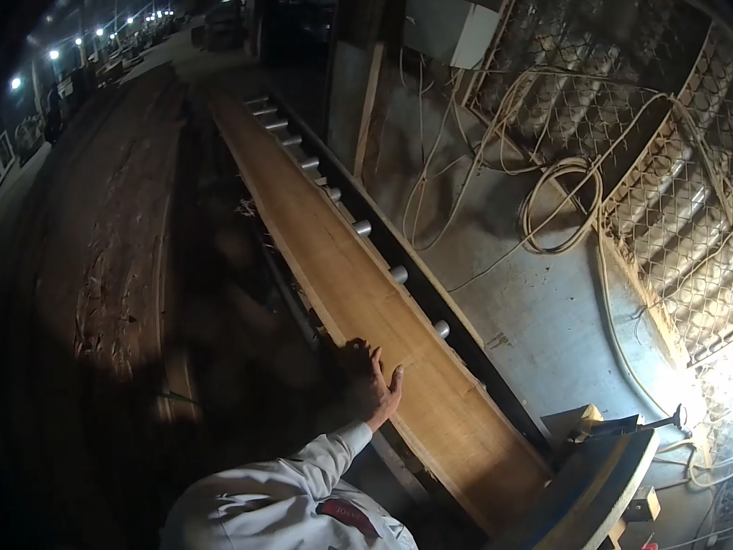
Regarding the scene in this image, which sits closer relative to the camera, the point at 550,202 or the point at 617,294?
the point at 617,294

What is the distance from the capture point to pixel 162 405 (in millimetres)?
735

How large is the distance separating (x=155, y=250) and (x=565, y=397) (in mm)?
1987

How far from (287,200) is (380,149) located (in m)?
1.062

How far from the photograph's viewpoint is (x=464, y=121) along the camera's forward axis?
1.026 m

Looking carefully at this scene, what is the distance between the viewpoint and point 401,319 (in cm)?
69.7

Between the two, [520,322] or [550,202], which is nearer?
[550,202]

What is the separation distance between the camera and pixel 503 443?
0.543m

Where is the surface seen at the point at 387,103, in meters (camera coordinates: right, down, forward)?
(0.104, -1.002, 1.423)

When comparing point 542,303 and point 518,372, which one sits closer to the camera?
point 542,303

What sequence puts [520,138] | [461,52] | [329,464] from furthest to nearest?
[520,138], [461,52], [329,464]

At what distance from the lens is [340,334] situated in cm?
65.8

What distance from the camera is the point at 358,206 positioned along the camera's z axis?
0.932 metres

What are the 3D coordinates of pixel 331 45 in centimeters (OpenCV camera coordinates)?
(-32.4, -180.8, 166.2)

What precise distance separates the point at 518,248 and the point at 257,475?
115.5cm

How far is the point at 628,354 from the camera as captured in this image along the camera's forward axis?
0.651 metres

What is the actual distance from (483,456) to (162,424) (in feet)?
3.351

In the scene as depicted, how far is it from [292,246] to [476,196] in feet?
2.769

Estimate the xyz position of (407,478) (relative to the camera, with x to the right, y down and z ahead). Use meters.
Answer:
(0.085, 0.471, 0.523)

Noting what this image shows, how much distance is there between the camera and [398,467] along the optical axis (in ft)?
1.732

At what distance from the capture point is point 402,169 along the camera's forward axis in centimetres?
155.7

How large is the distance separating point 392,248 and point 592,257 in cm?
70.6

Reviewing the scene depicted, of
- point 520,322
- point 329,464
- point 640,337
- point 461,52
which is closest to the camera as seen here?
point 329,464
